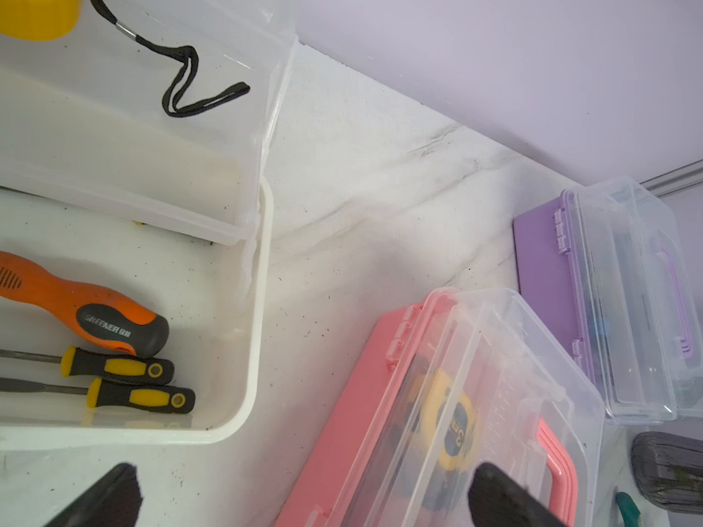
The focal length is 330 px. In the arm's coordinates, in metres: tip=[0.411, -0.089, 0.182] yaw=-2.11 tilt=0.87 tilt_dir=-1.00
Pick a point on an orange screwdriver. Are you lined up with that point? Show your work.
Orange screwdriver: pixel (72, 299)
Going straight down, the gripper lands at: (228, 444)
Error right in the picture ≈ -0.084 m
Error up in the picture ≈ 0.073 m
Picture right, in the arm's axes = (cos(yaw), sin(yaw)) = (cos(-2.11), sin(-2.11)) = (-0.513, -0.858)
Picture up, in the arm's axes = (-sin(yaw), cos(yaw)) = (0.858, -0.513)
Move = error right · picture right + error up · picture up = -0.084 · (-0.513, -0.858) + 0.073 · (0.858, -0.513) = (0.106, 0.035) m
Target = tip + move = (0.411, -0.089) + (0.106, 0.035) = (0.517, -0.054) m
Distance to move = √(0.106² + 0.035²) = 0.112 m
Lined up (within 0.02 m)? 0.112 ≥ 0.02, so no
